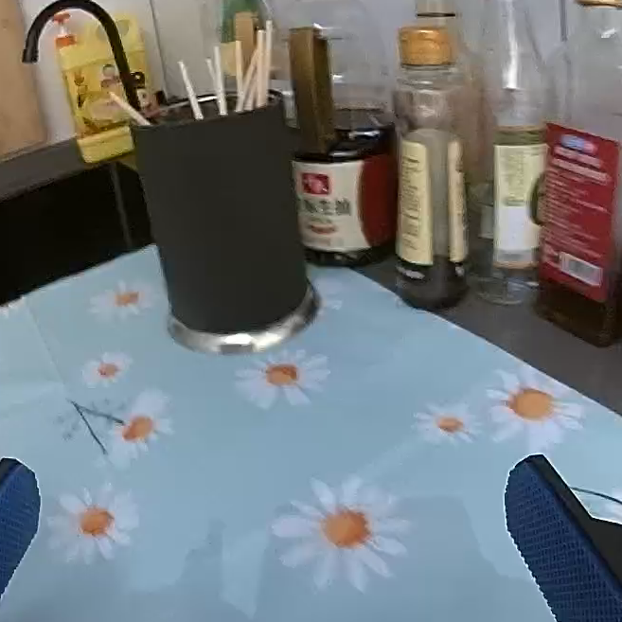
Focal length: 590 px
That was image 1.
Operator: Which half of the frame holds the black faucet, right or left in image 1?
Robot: left
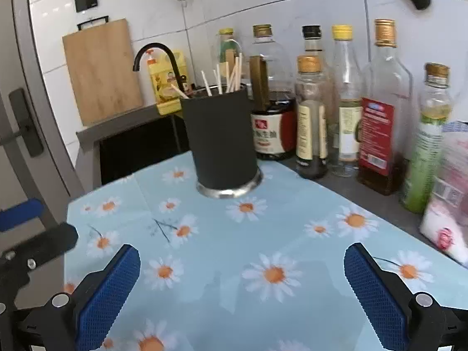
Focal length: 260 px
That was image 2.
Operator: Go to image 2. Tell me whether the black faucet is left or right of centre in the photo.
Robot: left
